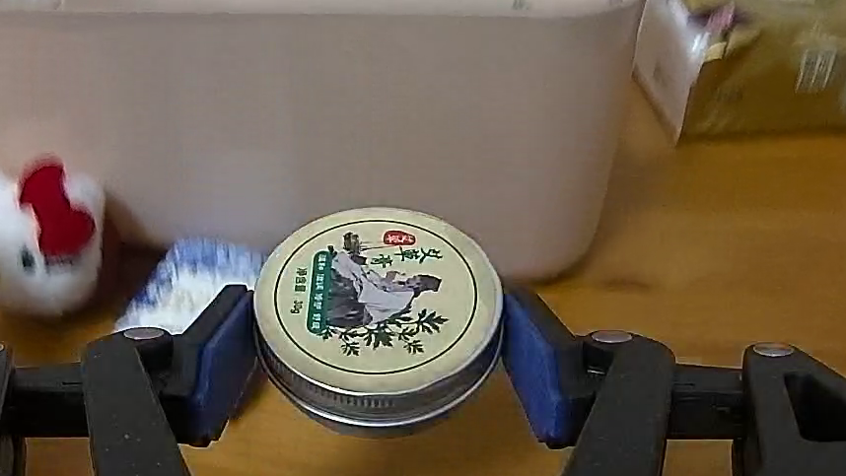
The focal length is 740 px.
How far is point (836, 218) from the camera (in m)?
0.290
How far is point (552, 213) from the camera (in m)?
0.241
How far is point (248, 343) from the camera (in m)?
0.126
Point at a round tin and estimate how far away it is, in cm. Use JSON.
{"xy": [378, 306], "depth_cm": 13.0}
